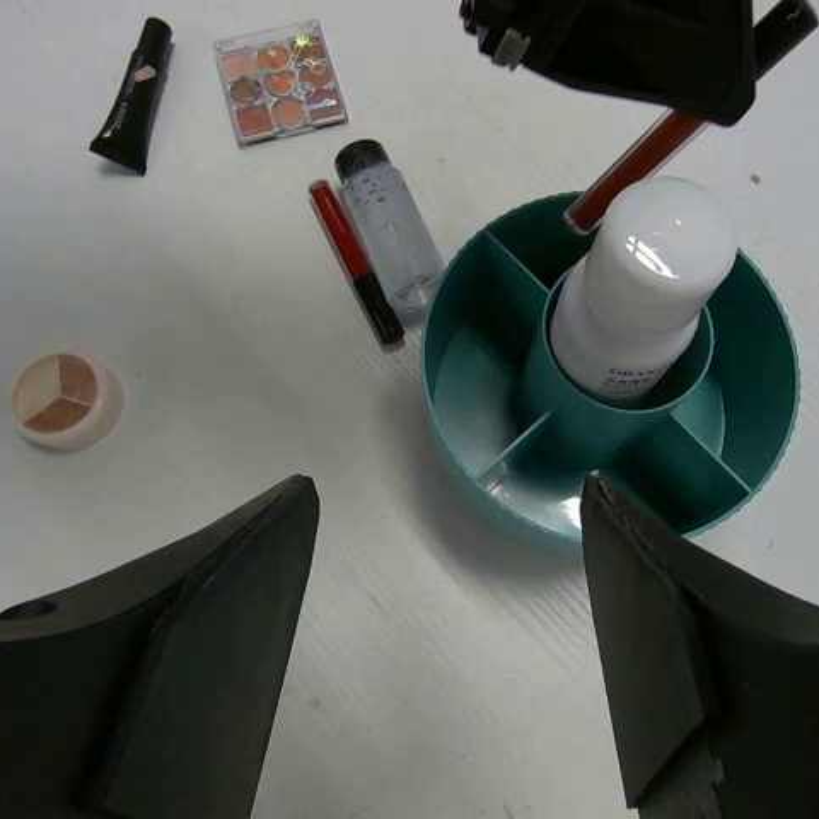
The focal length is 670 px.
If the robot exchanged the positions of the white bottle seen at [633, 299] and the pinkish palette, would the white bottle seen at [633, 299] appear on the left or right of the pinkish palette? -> Left.
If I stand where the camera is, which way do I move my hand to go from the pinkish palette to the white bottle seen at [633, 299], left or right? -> Right.
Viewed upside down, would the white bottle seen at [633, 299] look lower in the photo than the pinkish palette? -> No.
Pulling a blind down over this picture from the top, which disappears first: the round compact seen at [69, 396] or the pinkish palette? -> The pinkish palette.
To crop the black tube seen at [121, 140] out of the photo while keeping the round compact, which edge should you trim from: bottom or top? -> Top.
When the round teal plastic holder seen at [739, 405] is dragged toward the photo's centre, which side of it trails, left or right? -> Right.
